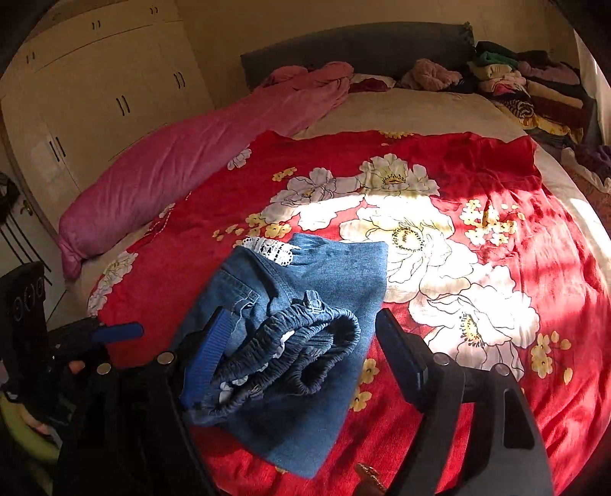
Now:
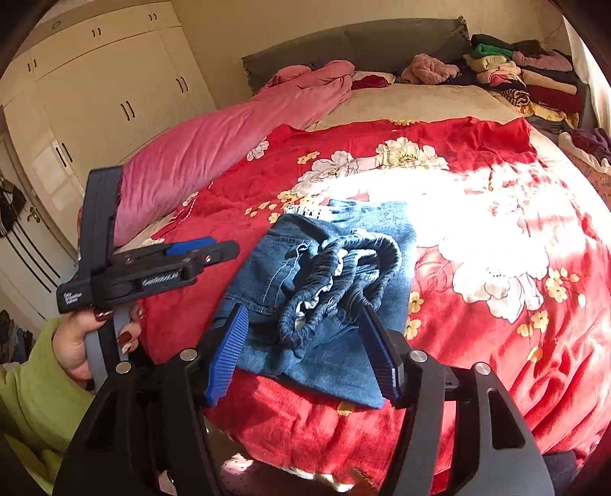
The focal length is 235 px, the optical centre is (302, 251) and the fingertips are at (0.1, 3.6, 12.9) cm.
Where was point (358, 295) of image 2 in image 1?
[295, 379]
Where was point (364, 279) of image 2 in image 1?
[308, 356]
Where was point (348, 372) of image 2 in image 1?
[282, 441]
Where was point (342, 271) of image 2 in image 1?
[284, 352]
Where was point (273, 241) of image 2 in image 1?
[224, 282]
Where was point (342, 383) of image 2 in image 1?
[275, 450]
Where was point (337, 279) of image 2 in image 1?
[274, 360]
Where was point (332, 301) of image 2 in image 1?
[257, 389]
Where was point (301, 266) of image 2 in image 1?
[243, 327]
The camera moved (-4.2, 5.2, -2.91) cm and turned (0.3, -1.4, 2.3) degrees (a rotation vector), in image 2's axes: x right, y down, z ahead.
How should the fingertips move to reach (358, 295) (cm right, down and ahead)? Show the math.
Same point in image 1: (295, 379)
Lens distortion: too large to triangulate
Estimated depth ≈ 17.4 cm
Right of the camera ≈ 4.3 cm
Down from the camera ≈ 3.4 cm
From the fingertips = (right, down, depth) - fingertips = (4.3, 3.4, 17.4) - (0.1, 3.6, 12.9) = (4.2, -0.2, 4.5) cm
Would closing now pinch that exact spot? no
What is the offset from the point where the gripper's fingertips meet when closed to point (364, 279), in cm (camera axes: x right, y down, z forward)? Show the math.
Same point in image 1: (308, 356)
Lens distortion: small
Corrected for the turn = (308, 356) rotated by (-0.3, 1.4, -2.3) degrees = (318, 357)
Disparity in y = 357 - 279 = 78 px
Pixels from centre = 357 - 251 = 106 px
Depth = (focal length × move down - pixels from centre × move ahead) / disparity = (235 × 5.2 - 106 × (-2.91)) / 78 = (1222 - (-308.46)) / 78 = 1530.46 / 78 = 19.6 cm
Right of the camera = (x - centre x) × depth / focal length = (364 - 302) × 19.6 / 235 = 5.2 cm
Down from the camera = (y - centre y) × depth / focal length = (279 - 251) × 19.6 / 235 = 2.3 cm
From the fingertips = (right, down, depth) - fingertips = (5.2, 2.3, 19.6) - (0.1, 3.6, 12.9) = (5.1, -1.3, 6.7) cm
Would closing now pinch that exact spot? no
